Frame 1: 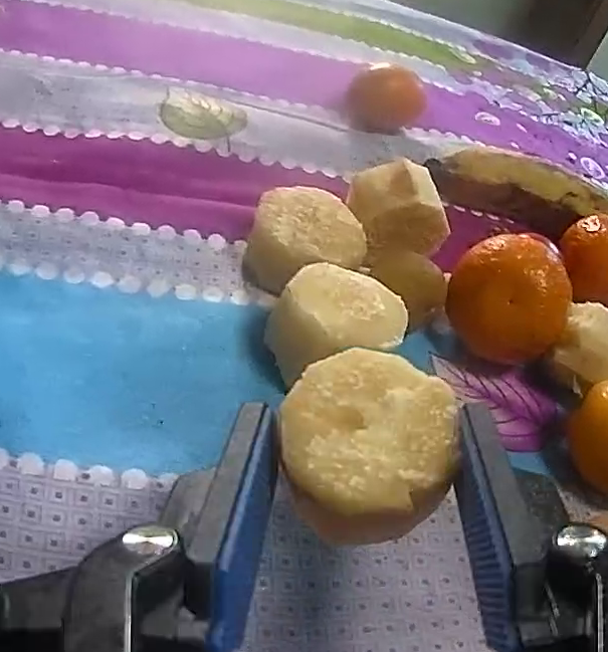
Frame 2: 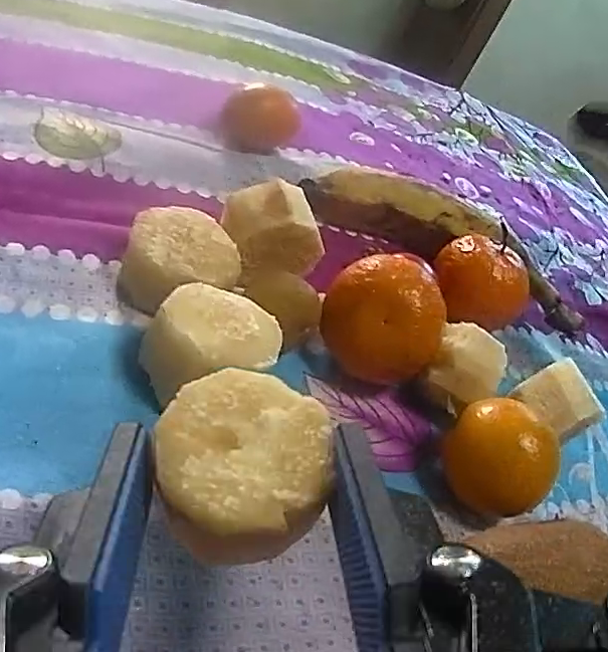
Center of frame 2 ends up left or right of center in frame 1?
right

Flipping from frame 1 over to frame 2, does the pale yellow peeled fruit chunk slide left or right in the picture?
left

